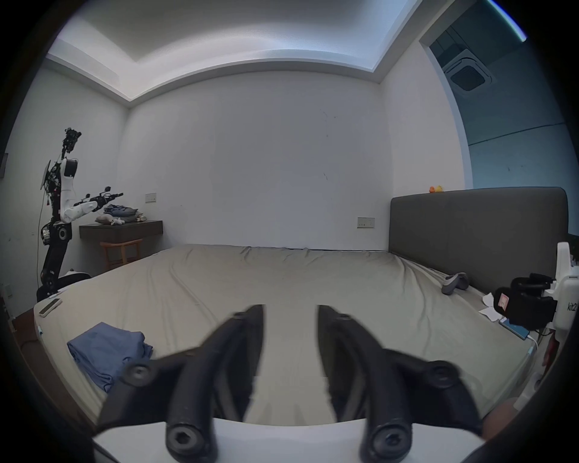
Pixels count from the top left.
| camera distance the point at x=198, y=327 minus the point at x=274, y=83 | -0.89 m |
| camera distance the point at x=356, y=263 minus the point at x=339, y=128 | -0.29 m |
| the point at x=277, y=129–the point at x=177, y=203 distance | 1.18 m |
